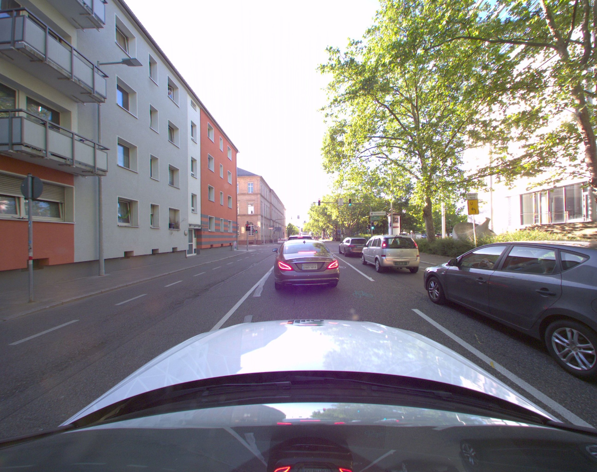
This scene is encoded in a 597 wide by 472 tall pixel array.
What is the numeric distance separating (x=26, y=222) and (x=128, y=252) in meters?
4.42

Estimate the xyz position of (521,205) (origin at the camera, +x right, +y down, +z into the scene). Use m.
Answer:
(22.21, -2.96, 22.65)

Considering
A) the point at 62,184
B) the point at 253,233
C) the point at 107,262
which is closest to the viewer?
the point at 62,184

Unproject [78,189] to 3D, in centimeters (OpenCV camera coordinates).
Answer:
(-843, -168, 840)

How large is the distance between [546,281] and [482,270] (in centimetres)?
100

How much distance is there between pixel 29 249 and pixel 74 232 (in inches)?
56.5

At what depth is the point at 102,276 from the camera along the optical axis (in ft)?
29.5

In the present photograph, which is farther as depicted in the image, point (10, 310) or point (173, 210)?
point (173, 210)

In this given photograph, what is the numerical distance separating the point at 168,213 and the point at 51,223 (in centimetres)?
675

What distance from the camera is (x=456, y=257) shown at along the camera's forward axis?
14.8ft

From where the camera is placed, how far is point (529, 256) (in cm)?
327

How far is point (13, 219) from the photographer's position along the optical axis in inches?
254

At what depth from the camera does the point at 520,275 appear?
3107 mm

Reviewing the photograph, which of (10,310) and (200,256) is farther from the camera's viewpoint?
(200,256)

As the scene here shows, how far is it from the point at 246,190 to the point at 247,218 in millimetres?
5438

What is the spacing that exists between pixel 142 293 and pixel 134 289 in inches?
36.2

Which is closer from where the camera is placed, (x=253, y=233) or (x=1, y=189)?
(x=1, y=189)

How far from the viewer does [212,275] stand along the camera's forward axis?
31.1ft

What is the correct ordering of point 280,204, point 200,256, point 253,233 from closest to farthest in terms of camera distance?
1. point 200,256
2. point 253,233
3. point 280,204

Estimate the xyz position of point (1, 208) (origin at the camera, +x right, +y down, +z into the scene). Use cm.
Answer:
(-885, -75, 655)

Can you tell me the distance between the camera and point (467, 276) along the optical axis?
13.4 ft

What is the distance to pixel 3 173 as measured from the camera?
6.38 metres

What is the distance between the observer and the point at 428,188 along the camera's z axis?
55.2 feet
